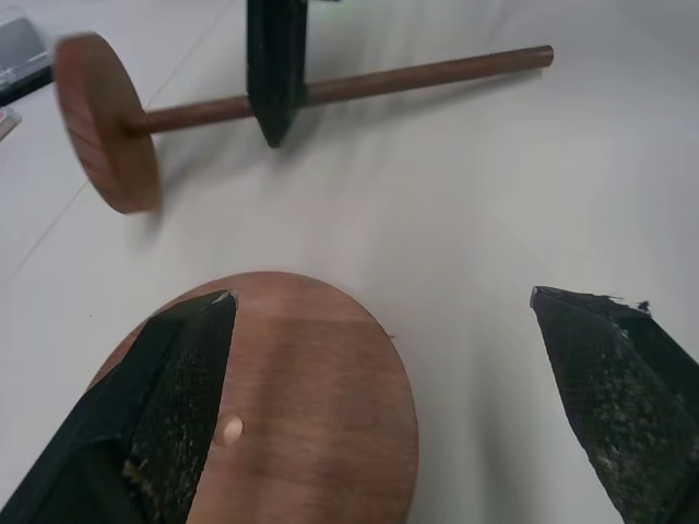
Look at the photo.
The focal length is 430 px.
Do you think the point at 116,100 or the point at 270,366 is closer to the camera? the point at 270,366
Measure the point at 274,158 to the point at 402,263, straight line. about 11.1 cm
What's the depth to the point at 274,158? about 25.6 cm
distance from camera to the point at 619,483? about 7.1 cm
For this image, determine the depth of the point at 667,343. about 6.9 cm
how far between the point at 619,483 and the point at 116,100 about 23.5 cm
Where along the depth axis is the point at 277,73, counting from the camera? about 18.3 cm
